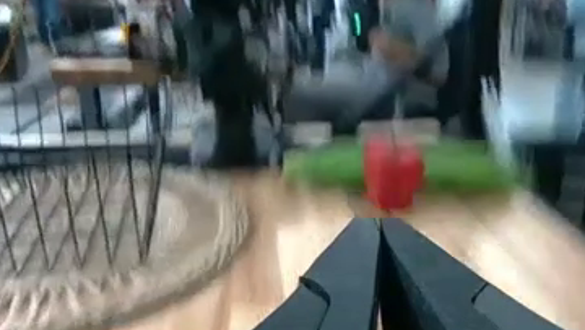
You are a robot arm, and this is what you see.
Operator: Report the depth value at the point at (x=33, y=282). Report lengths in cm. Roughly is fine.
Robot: 47
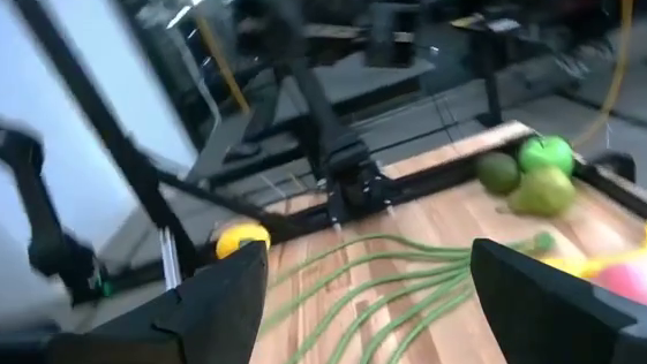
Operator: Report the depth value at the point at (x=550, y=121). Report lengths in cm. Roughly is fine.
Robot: 263
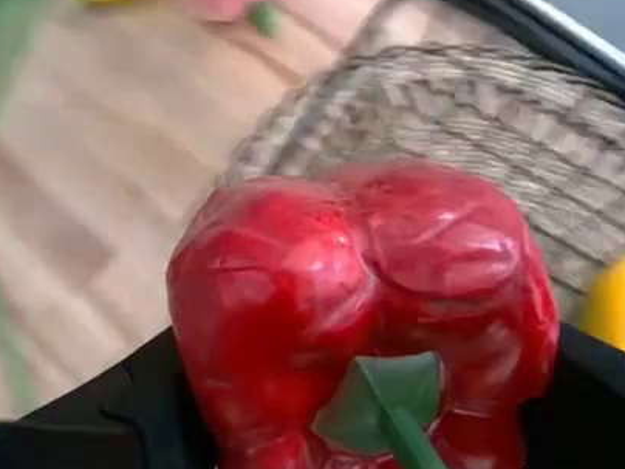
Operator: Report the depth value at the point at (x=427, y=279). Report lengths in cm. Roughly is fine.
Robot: 7
